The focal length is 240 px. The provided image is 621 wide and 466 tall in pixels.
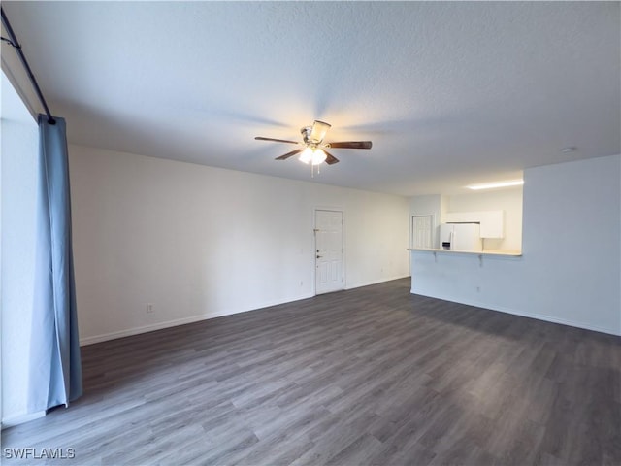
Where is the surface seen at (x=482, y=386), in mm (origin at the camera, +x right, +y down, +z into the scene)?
(1708, 1526, 2430)

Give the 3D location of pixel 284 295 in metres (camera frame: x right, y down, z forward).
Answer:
(-0.56, 1.35, 5.30)

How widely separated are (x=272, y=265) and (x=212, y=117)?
3229 millimetres

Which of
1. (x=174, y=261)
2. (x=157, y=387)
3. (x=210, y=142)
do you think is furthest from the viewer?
(x=174, y=261)

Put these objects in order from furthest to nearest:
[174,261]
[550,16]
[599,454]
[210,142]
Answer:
1. [174,261]
2. [210,142]
3. [599,454]
4. [550,16]

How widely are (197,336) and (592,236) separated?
20.3 ft

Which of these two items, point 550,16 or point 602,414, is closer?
point 550,16

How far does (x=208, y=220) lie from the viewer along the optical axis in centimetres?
432

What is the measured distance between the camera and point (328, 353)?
122 inches

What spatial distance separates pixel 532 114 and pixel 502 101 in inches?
20.2

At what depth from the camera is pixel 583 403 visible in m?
2.19

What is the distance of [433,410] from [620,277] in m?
3.85

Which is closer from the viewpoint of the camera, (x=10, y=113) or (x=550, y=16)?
(x=550, y=16)

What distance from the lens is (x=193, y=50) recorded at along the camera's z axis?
60.2 inches

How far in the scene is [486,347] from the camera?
3260 millimetres

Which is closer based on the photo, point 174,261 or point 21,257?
point 21,257

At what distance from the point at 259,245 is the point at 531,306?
201 inches

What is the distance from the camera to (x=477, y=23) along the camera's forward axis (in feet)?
4.32

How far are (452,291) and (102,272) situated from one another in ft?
21.1

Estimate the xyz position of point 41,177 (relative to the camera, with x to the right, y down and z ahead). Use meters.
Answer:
(-2.21, -0.46, 2.01)

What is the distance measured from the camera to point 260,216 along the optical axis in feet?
16.1

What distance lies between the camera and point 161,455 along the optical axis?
1.70 m

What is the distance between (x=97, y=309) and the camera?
134 inches
